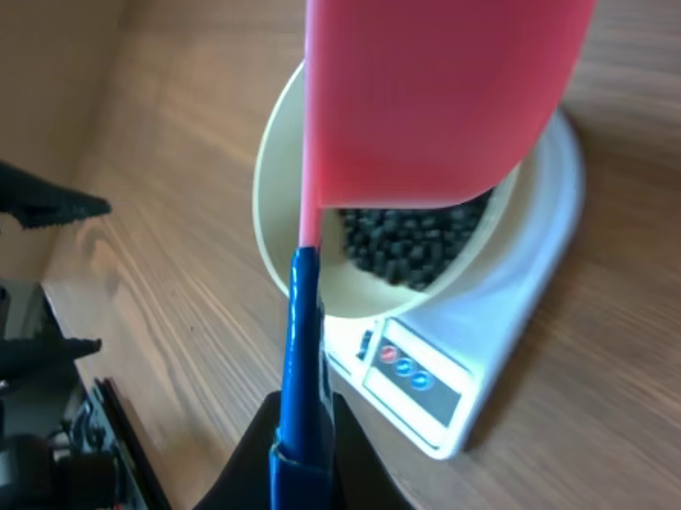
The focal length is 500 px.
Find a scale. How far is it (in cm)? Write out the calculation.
Position in the image: (420, 359)
Edge pixels: (372, 403), (576, 221)
Apparent size = sqrt((576 - 372)^2 + (403 - 221)^2) = 273 px
Real size: about 16.7 cm
Depth = focal length * real size / apparent size = 500 * 16.7 / 273 = 30.6 cm
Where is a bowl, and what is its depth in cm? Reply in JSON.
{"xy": [359, 295], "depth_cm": 28.4}
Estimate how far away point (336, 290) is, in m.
0.29
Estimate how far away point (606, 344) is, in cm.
24.9
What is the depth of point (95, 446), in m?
0.59
